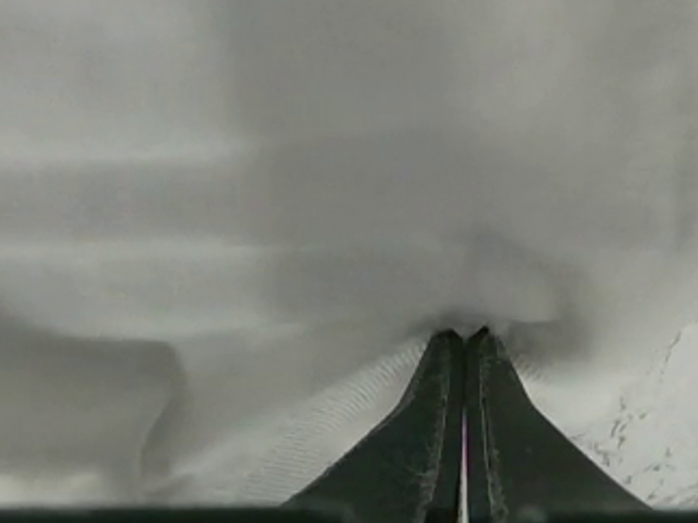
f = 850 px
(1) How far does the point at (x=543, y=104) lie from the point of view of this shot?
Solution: Depth: 11.4 centimeters.
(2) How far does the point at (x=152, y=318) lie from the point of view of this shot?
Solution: Depth: 13.7 centimeters.
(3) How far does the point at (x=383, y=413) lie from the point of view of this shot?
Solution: Depth: 16.5 centimeters.
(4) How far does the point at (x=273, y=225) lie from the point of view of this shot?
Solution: Depth: 12.7 centimeters.
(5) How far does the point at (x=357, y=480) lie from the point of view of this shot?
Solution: Depth: 8.6 centimeters.
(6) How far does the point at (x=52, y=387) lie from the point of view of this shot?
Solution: Depth: 14.5 centimeters.
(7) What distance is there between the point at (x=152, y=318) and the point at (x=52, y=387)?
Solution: Close to 2.2 centimeters.
